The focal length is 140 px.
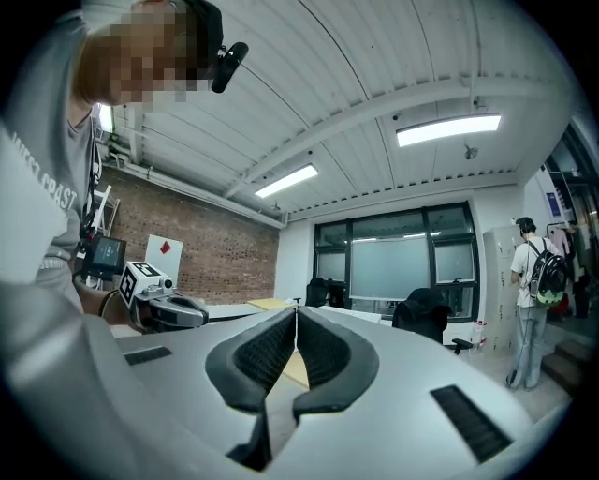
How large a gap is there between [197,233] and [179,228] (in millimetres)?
369

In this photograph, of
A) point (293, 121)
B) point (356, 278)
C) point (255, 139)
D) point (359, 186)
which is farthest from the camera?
point (356, 278)

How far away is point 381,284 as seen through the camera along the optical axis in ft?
8.588

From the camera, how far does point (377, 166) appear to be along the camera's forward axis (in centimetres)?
191.0

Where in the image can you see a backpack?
[548, 271]

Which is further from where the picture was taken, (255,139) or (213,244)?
(213,244)

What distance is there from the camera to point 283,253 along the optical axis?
159.37 inches

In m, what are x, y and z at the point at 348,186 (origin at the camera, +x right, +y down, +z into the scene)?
(0.910, -1.062, 2.519)

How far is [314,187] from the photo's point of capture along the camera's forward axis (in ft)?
8.864

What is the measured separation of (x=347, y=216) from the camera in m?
3.201

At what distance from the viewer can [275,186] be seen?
6.790 feet

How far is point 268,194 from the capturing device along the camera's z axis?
2.301 m

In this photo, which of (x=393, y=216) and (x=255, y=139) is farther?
(x=393, y=216)

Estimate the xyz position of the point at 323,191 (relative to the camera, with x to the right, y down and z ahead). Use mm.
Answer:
(471, -1037, 2815)

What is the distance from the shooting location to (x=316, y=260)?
3656 millimetres

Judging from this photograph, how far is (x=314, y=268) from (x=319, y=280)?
61.3 cm

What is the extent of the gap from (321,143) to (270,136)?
676mm

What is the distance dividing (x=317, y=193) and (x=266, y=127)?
1715mm
